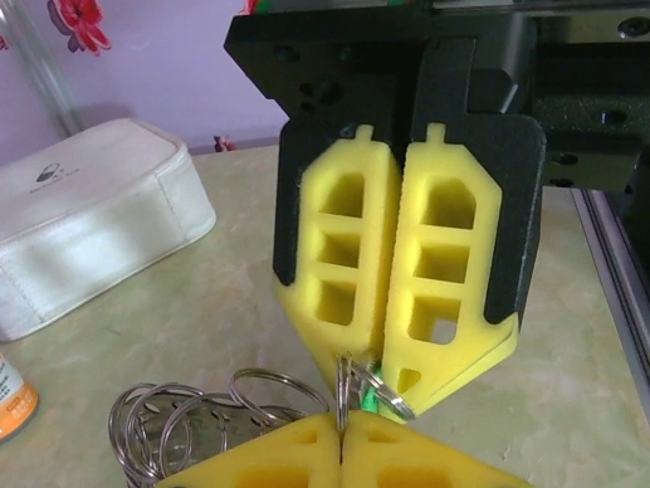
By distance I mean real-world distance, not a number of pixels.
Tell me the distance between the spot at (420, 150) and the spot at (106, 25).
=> roughly 75.9cm
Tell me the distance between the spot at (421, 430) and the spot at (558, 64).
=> roughly 23.2cm
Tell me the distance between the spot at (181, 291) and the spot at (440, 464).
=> roughly 42.5cm
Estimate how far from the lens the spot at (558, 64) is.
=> Close to 11.5cm.
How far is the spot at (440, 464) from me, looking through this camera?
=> About 7.0cm.
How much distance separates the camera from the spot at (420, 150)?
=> That's 9.9cm.
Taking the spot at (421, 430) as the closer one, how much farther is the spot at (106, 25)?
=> My estimate is 42.6cm.
